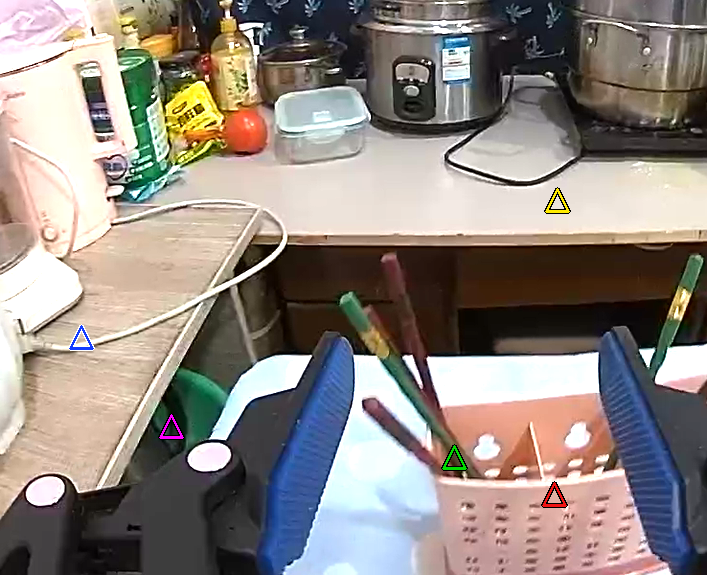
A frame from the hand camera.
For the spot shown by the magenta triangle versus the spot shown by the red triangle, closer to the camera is the spot shown by the red triangle.
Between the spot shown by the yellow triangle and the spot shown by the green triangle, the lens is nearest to the spot shown by the green triangle.
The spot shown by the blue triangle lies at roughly 56.3cm from the camera.
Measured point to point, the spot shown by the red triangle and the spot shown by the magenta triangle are 61.9cm apart.
